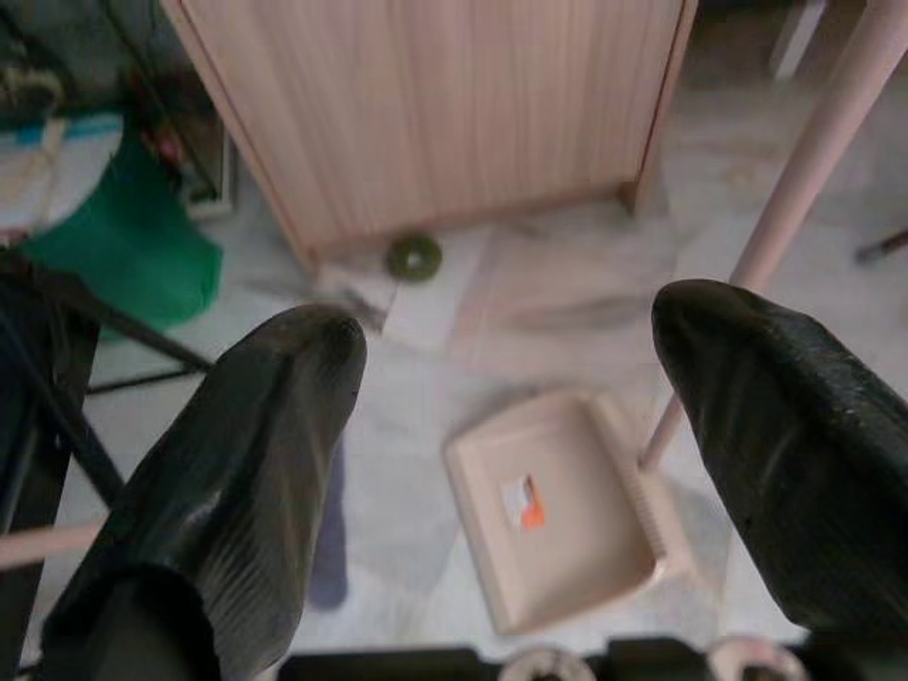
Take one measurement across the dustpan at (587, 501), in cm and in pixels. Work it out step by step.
Physical size ≈ 25.9 cm
Opposite edges: (467, 537), (662, 479)
Size in the image = √((662 − 467)² + (537 − 479)²) = 203 px
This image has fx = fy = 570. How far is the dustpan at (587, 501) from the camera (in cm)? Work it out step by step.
Depth = focal length × physical size / size in the image = 570 × 25.9 / 203 = 72.7 cm
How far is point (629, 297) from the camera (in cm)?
90.9
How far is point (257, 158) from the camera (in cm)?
75.5
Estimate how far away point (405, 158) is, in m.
0.80
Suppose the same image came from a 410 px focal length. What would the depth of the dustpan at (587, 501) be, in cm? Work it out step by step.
Depth = focal length × physical size / size in the image = 410 × 25.9 / 203 = 52.3 cm
